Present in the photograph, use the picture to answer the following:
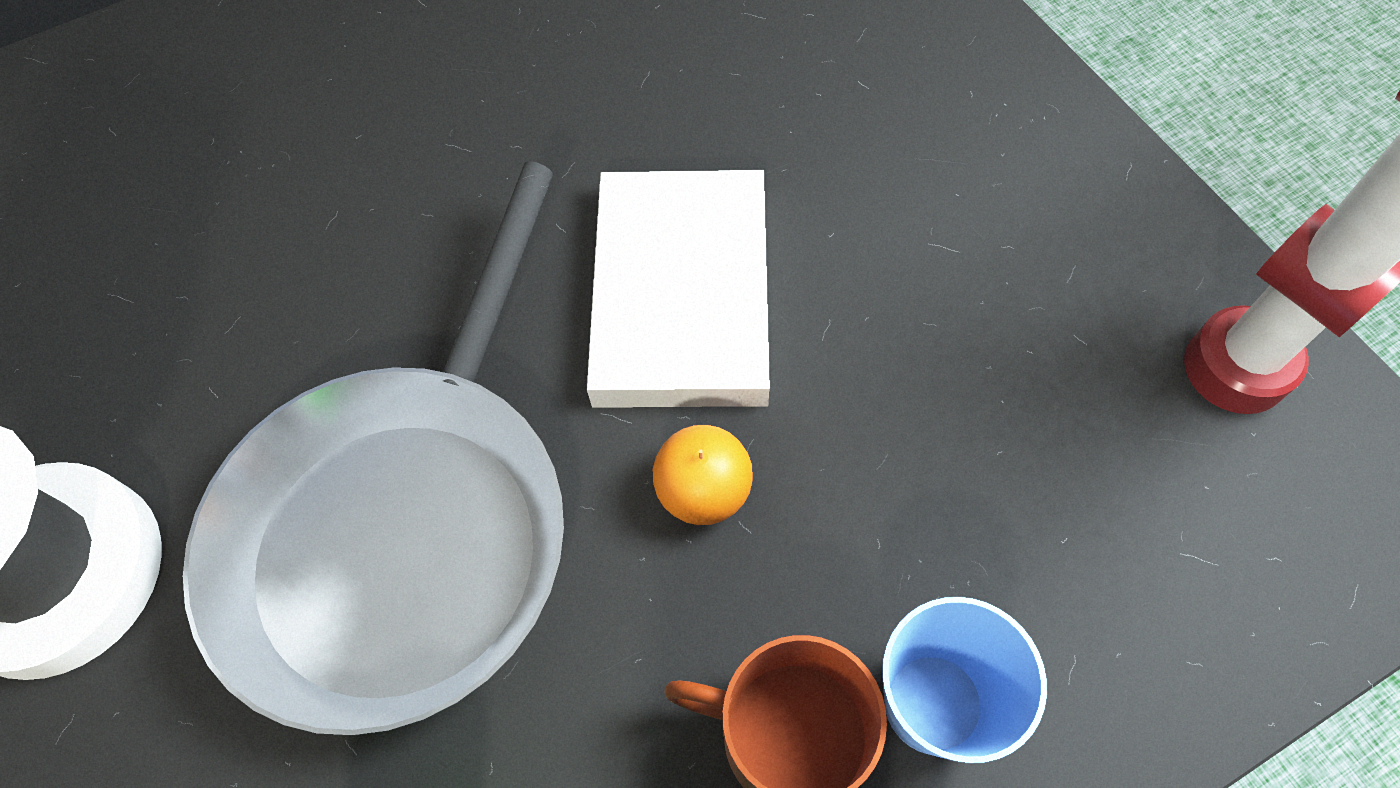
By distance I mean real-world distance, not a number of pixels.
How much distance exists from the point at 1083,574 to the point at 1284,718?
14.0cm

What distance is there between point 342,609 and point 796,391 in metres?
0.341

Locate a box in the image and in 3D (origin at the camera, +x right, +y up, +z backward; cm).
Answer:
(680, 291), at (-1.4, 7.4, -71.7)

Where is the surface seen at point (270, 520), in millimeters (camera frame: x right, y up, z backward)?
(-293, -86, -679)

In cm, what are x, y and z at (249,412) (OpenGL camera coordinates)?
(-32.6, -1.3, -72.0)

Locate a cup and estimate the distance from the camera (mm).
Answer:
(963, 681), 618 mm

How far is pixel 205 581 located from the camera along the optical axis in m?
0.630

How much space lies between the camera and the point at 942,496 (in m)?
0.676

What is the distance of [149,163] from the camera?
82.3 cm

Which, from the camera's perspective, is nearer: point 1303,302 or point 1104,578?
point 1303,302

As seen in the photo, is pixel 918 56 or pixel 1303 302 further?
pixel 918 56

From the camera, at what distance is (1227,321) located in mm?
688

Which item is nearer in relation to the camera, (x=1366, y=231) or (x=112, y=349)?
(x=1366, y=231)

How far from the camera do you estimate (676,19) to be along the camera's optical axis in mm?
875

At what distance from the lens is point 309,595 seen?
0.655 m

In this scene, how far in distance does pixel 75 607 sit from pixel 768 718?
44.0cm

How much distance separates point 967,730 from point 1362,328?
1.182m

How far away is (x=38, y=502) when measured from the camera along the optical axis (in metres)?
0.601

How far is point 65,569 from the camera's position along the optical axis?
0.618 m
